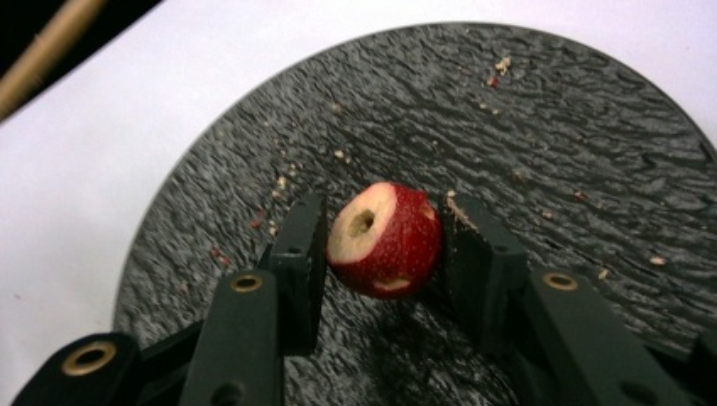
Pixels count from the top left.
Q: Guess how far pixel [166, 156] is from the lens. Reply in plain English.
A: The depth at pixel [166, 156] is 0.235 m.
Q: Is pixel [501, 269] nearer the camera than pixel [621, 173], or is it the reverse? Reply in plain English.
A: Looking at pixel [501, 269] and pixel [621, 173], what sits nearer the lens is pixel [501, 269].
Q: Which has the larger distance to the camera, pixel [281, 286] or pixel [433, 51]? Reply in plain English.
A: Between pixel [281, 286] and pixel [433, 51], the greater distance from the camera belongs to pixel [433, 51].
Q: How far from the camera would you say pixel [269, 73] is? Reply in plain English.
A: In this image, the depth of pixel [269, 73] is roughly 0.250 m.
